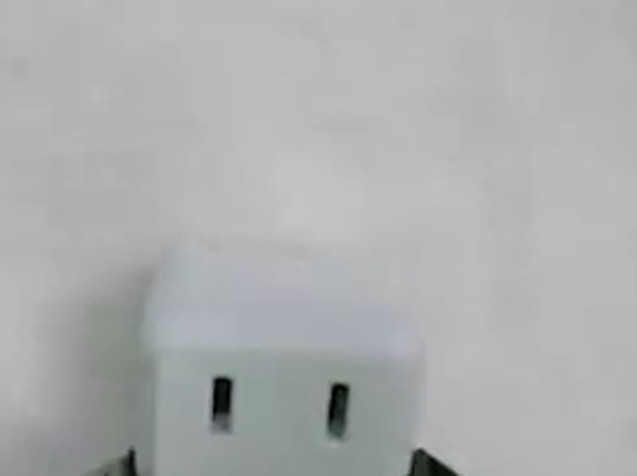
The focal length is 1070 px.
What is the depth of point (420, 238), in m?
0.122
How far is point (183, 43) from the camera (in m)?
0.106
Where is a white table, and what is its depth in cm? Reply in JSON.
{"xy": [593, 20], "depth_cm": 11.1}
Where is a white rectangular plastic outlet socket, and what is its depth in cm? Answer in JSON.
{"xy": [278, 356], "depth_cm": 11.1}
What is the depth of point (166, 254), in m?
0.119
